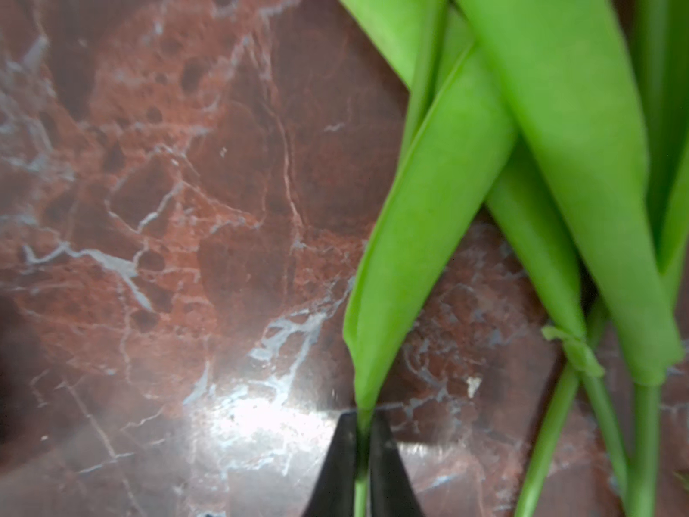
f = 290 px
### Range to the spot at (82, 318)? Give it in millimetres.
about 111 mm

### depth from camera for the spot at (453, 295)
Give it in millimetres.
about 86 mm

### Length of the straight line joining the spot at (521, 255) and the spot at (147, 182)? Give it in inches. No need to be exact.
about 5 in

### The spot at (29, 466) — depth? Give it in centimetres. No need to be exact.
about 13 cm

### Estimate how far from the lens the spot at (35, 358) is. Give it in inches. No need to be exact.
about 5 in

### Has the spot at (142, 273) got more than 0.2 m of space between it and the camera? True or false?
false

